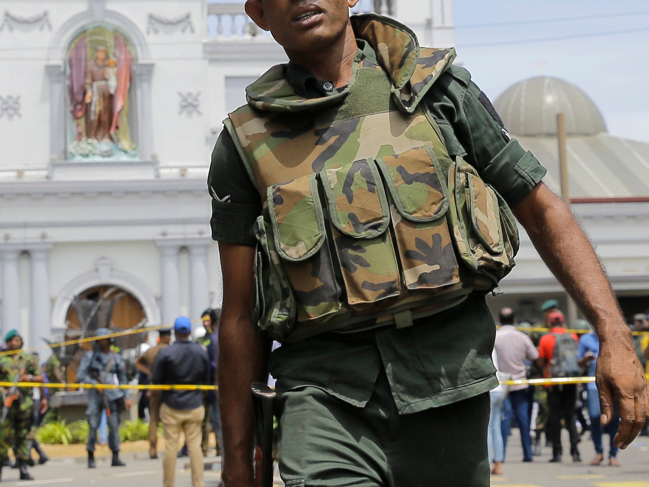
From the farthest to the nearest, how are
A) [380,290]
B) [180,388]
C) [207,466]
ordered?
[207,466], [180,388], [380,290]

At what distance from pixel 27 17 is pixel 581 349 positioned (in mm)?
26557

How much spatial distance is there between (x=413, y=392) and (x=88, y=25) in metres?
39.9

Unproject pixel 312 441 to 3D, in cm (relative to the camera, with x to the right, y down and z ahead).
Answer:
(-3, 48, 368)

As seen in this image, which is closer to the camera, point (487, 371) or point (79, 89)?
point (487, 371)

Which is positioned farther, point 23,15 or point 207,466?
point 23,15

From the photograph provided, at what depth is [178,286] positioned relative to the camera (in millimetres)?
41880

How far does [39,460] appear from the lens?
22653 mm

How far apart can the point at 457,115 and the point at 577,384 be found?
50.6 ft

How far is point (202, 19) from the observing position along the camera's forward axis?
143ft

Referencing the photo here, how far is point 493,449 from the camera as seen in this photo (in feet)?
55.7

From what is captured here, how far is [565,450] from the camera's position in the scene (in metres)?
21.5

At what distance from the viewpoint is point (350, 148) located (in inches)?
153

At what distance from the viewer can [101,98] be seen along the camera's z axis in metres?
42.2

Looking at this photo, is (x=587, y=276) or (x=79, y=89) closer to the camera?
(x=587, y=276)

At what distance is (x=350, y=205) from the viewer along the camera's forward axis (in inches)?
148

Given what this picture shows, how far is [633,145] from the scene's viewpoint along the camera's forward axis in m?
54.0

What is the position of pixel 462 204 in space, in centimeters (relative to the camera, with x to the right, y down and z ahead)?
(35, -10, 383)

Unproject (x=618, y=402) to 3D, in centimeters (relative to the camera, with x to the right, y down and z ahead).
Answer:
(71, 38, 368)

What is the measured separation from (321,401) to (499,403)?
13203 mm

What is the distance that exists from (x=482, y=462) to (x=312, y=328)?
0.57 m

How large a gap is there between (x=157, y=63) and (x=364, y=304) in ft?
131

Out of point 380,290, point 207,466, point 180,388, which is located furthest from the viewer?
point 207,466
